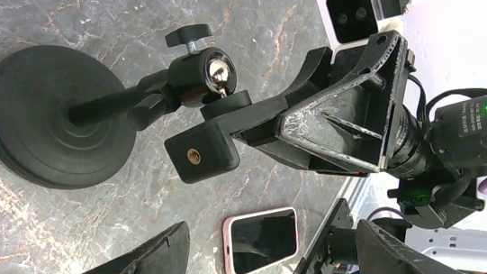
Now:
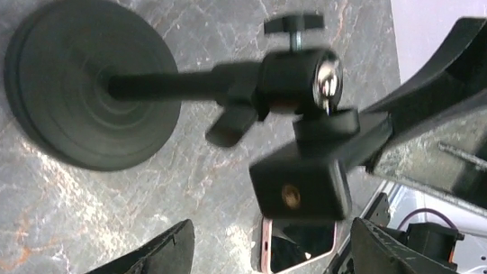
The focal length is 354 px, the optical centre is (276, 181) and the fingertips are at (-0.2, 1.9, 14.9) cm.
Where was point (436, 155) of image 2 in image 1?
[323, 122]
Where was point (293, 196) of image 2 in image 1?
[195, 157]
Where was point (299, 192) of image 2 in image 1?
[199, 153]
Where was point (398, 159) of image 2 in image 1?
[297, 123]
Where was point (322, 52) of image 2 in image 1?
[209, 51]
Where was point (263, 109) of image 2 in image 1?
[176, 102]
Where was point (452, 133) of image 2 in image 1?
[330, 106]
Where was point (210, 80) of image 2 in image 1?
[138, 89]
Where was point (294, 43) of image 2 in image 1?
[191, 50]
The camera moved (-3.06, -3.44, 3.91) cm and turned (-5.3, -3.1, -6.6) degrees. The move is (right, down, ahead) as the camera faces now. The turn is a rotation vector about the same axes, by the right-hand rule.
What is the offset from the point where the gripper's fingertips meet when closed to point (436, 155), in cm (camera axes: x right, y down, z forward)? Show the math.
In image 1: (323, 122)
Lens distortion: small
With the camera's turn undone = (323, 122) rotated by (5.3, 3.1, 6.6) degrees = (352, 94)
Parallax in x = 352 - 436 = -84 px
Pixels from centre = 352 - 276 = 76 px
Depth = (focal length · move right - pixels from centre · move ahead) / parallax = (354 · (-3.06) - 76 · 3.91) / (-84) = (-1083.24 - 297.16) / (-84) = -1380.4 / (-84) = 16.4 cm
Right of the camera = (x - centre x) · depth / focal length = (436 - 276) · 16.4 / 354 = 7.4 cm
Down from the camera = (y - centre y) · depth / focal length = (155 - 181) · 16.4 / 354 = -1.2 cm
From the fingertips = (right, down, depth) - fingertips = (7.4, -1.2, 16.4) - (-0.2, 1.9, 14.9) = (7.6, -3.1, 1.5) cm
Between the fingers? no
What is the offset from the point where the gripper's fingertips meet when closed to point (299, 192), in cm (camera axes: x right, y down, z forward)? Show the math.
In image 1: (199, 153)
Lens distortion: small
With the camera's turn undone = (199, 153) rotated by (5.3, 3.1, 6.6) degrees = (224, 113)
Parallax in y = 113 - 192 = -79 px
Pixels from centre = 113 - 181 = -68 px
Depth = (focal length · move down - pixels from centre · move ahead) / parallax = (354 · (-3.44) - (-68) · 3.91) / (-79) = (-1217.76 - (-265.88)) / (-79) = -951.88 / (-79) = 12.0 cm
Right of the camera = (x - centre x) · depth / focal length = (299 - 276) · 12.0 / 354 = 0.8 cm
Down from the camera = (y - centre y) · depth / focal length = (192 - 181) · 12.0 / 354 = 0.4 cm
From the fingertips = (right, down, depth) - fingertips = (0.8, 0.4, 12.0) - (-0.2, 1.9, 14.9) = (1.0, -1.5, -2.9) cm
Between the fingers? no
